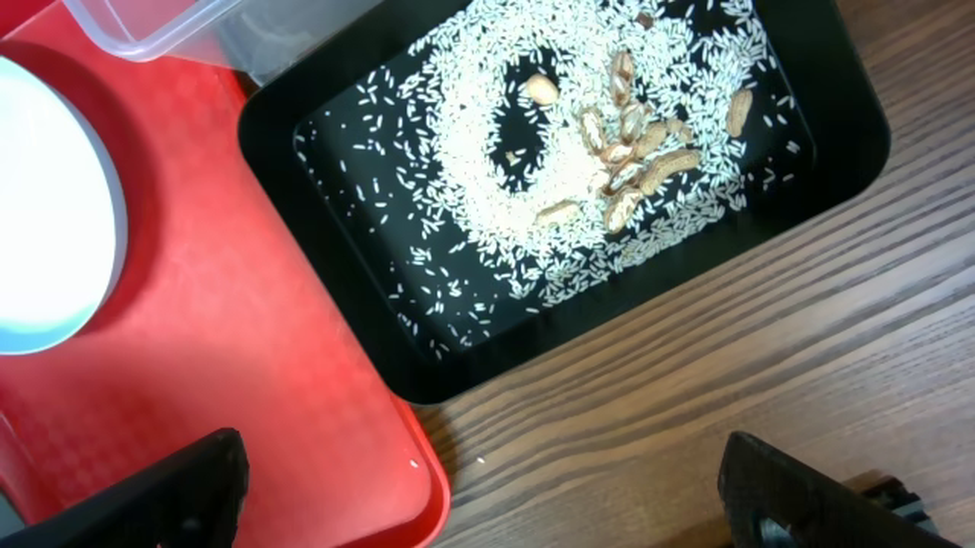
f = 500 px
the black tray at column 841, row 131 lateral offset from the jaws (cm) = right by 17.4
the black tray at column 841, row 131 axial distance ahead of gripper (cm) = 17.6
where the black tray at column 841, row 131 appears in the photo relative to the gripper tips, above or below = above
